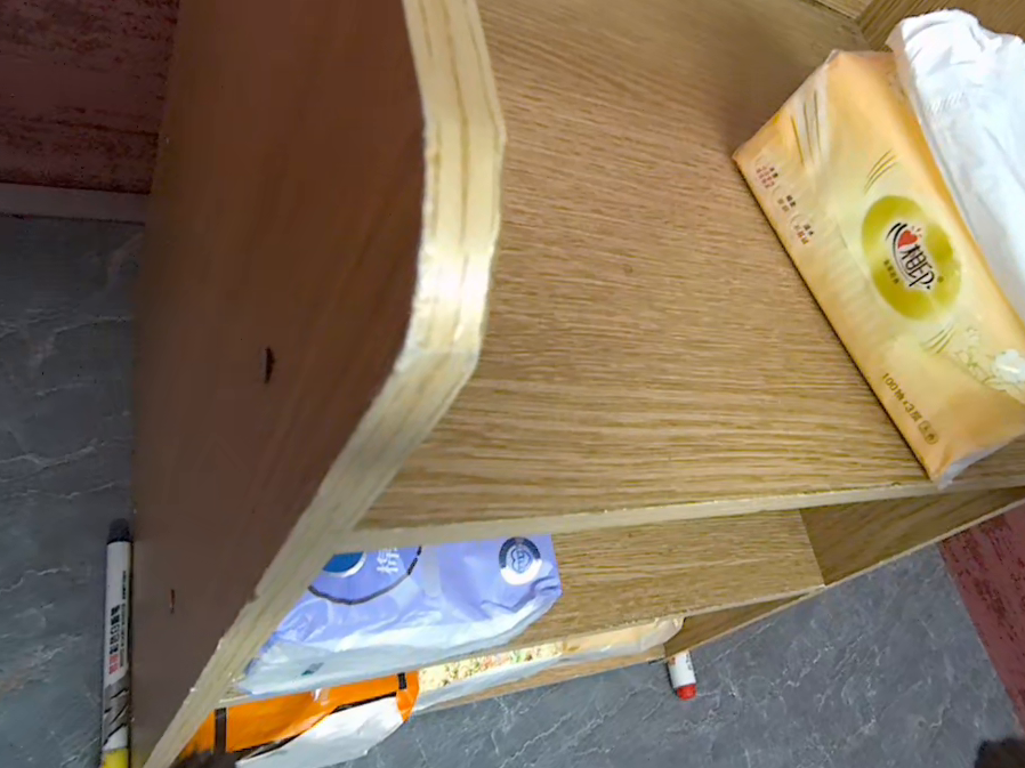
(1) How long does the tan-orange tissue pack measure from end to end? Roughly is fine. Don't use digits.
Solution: thirteen centimetres
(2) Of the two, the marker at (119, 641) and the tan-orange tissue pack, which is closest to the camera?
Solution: the tan-orange tissue pack
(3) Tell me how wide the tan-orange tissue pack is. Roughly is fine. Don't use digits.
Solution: five centimetres
